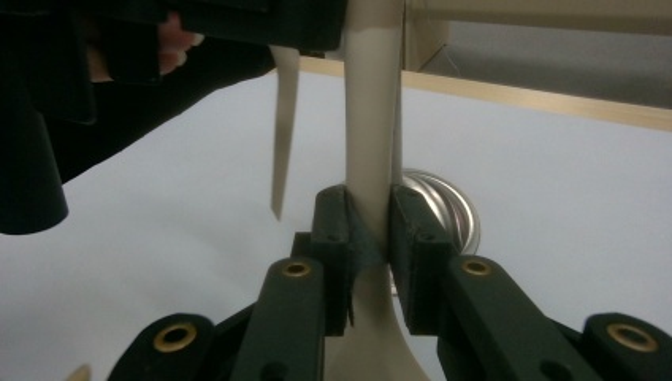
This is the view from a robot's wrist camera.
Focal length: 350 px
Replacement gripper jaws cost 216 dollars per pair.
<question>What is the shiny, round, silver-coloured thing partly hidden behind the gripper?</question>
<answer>A round metal object</answer>
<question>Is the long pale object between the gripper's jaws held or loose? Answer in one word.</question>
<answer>Held</answer>
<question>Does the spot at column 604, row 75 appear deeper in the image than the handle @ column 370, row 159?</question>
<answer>yes</answer>
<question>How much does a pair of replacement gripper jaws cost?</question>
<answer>A pair of replacement gripper jaws costs 216 dollars.</answer>
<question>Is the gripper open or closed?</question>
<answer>Closed on a pale object</answer>
